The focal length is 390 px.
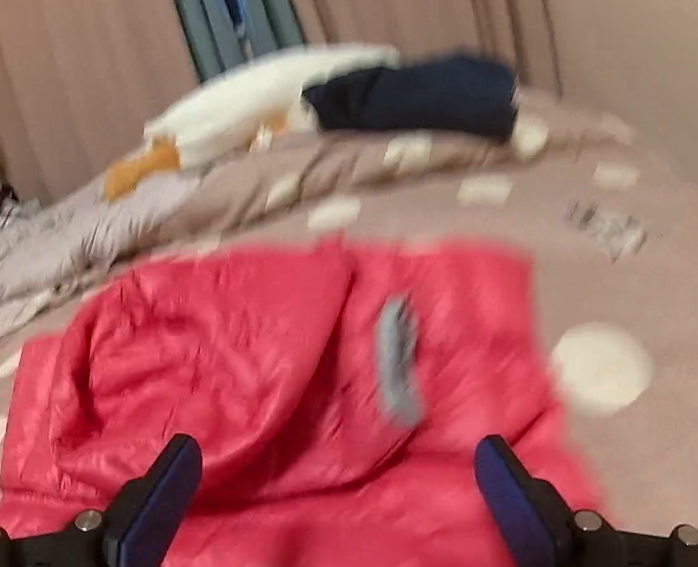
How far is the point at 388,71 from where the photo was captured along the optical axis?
21.41 inches

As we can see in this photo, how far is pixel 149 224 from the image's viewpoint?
1.782ft

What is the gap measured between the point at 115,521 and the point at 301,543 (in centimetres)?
12.4

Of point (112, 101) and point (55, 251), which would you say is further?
point (112, 101)

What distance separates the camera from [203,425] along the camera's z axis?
18.5 cm

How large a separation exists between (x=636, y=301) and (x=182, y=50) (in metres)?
1.404

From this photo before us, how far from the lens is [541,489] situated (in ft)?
0.256

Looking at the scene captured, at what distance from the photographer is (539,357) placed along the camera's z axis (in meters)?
0.212

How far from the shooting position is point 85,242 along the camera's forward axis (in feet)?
1.917

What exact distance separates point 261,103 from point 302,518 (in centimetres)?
68.6

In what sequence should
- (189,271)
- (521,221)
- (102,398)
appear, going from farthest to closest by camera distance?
(521,221)
(189,271)
(102,398)

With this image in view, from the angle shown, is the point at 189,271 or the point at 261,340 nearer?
the point at 261,340

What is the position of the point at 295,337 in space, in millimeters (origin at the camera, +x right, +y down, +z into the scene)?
(-29, 29, 209)

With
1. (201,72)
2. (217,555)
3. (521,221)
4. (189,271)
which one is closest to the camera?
(217,555)

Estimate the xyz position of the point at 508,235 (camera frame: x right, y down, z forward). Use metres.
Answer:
(0.156, -0.051, 0.360)

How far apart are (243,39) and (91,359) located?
4.136ft

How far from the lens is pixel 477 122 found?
0.494 meters

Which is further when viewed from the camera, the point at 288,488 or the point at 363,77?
the point at 363,77

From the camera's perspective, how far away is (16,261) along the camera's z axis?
0.700 m

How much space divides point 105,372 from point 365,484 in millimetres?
178

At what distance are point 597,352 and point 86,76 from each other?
1.649 m

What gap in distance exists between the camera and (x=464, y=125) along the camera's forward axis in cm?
50.0

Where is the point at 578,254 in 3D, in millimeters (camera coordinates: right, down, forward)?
(206, -32, 310)
